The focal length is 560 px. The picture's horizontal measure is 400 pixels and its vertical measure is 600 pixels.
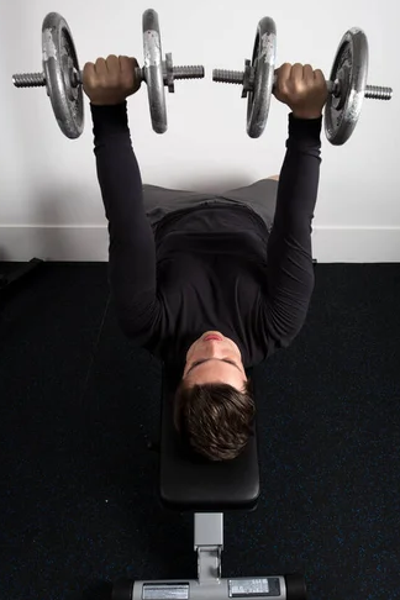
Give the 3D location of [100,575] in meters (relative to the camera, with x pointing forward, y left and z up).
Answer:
(1.29, 0.23, -0.63)

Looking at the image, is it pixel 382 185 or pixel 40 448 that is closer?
pixel 40 448

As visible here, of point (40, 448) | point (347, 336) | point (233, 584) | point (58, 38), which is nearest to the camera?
point (58, 38)

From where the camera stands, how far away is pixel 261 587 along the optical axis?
3.99 ft

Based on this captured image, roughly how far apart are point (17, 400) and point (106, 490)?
0.42 metres

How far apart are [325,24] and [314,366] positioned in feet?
3.34

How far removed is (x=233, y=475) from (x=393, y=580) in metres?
0.53

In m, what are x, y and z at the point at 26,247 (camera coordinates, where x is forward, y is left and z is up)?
(2.15, 0.66, 0.20)

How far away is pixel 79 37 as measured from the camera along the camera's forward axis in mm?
1640

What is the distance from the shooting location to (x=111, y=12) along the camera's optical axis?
1601 mm

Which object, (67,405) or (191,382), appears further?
(67,405)

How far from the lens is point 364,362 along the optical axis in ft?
5.76

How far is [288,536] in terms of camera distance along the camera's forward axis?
135cm

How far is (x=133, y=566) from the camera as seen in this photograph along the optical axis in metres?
1.31

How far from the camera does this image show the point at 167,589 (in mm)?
1216

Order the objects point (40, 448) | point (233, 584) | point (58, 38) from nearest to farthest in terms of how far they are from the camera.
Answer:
point (58, 38) < point (233, 584) < point (40, 448)

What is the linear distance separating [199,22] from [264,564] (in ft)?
4.81

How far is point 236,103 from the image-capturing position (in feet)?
5.81

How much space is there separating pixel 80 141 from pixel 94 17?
1.25 feet

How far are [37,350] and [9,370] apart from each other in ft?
0.37

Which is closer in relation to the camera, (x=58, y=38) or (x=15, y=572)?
(x=58, y=38)

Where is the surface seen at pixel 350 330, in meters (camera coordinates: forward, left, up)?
(1.87, -0.50, -0.10)

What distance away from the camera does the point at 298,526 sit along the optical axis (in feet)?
4.49
